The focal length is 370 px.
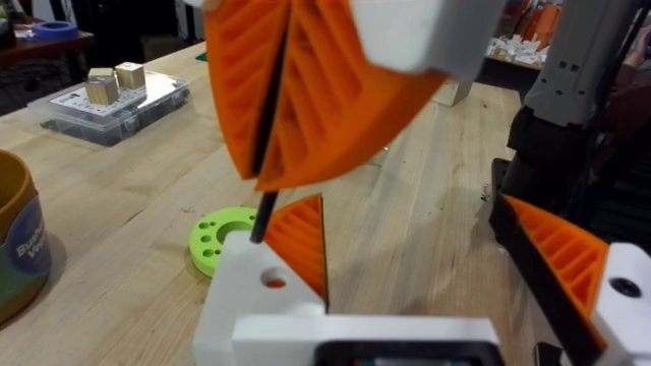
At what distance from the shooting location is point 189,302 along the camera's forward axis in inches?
13.38

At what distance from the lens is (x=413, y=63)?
7.6 centimetres

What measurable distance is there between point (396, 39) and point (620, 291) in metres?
0.137

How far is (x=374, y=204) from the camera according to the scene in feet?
1.626

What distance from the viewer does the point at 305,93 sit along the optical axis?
0.105 metres

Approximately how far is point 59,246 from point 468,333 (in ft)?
1.353

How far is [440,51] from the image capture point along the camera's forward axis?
0.077 meters

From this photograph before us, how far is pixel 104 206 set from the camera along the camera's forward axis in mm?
431

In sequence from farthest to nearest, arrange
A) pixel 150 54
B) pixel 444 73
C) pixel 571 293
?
pixel 150 54 > pixel 571 293 > pixel 444 73

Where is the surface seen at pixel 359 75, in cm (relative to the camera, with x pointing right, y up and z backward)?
(0.9, 2.7, -9.1)

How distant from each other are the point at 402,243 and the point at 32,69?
2926mm

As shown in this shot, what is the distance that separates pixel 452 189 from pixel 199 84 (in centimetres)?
53.7

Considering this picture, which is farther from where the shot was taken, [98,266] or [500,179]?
[500,179]

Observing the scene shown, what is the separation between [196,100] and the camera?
0.701 meters

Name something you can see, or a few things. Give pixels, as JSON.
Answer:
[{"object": "thin black screw", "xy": [258, 216]}]

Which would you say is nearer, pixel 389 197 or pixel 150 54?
pixel 389 197

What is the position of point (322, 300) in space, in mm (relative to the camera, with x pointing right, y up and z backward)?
(0, -48, -156)

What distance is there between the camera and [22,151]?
500mm
